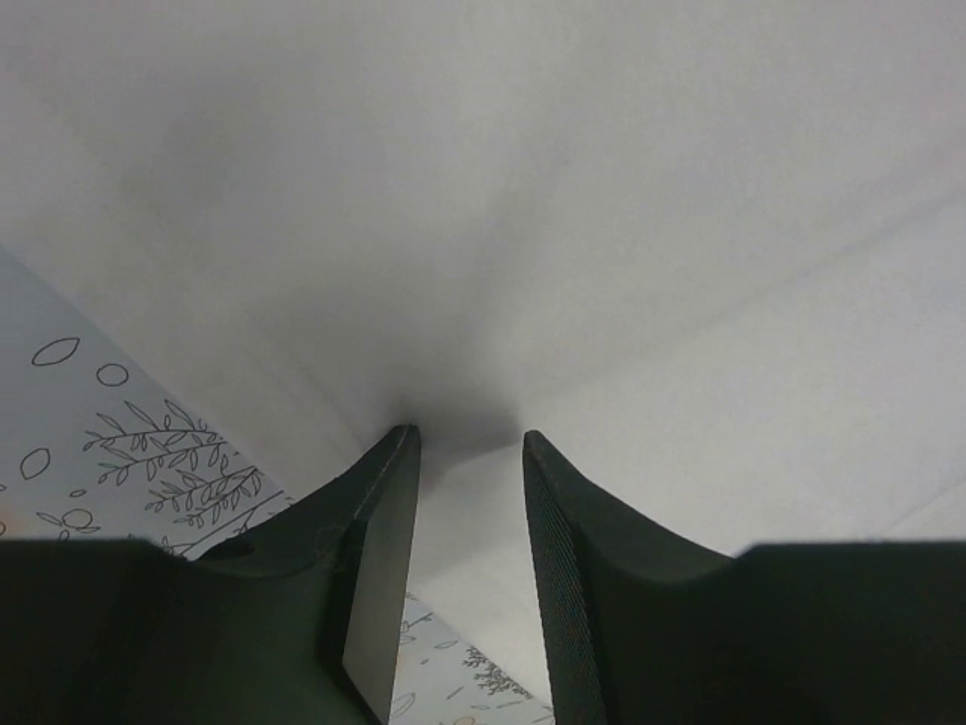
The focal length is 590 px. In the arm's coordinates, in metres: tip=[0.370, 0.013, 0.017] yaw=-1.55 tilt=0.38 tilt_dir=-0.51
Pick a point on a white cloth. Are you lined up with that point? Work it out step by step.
White cloth: at (652, 233)
Where the gripper would land: (462, 429)
Gap right in the image: about 0.043 m
Gap up in the image: about 0.049 m
Image right, in the arm's axes = (cos(yaw), sin(yaw)) = (cos(-1.55), sin(-1.55)) = (0.021, -1.000)
Image up, in the arm's axes = (-sin(yaw), cos(yaw)) = (1.000, 0.021)
Move = gap right * image right + gap up * image up = 0.043 * (0.021, -1.000) + 0.049 * (1.000, 0.021) = (0.050, -0.042) m
Target = tip + move = (0.370, 0.013) + (0.050, -0.042) = (0.420, -0.029) m
Length of the move = sqrt(0.050^2 + (-0.042)^2) = 0.065 m
Lined up (within 0.02 m)? 0.065 >= 0.02, so no
